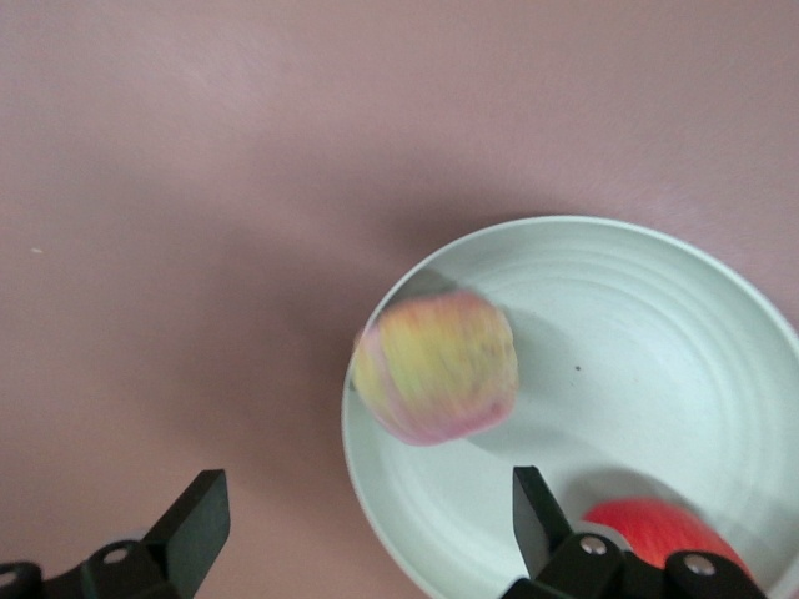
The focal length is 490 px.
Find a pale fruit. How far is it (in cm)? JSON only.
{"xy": [436, 367], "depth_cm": 21.4}
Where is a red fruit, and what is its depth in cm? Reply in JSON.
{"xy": [649, 535], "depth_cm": 19.8}
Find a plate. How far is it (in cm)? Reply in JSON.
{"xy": [649, 336], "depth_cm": 23.3}
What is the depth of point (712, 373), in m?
0.23
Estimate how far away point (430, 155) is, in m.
0.26
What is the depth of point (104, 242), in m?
0.35
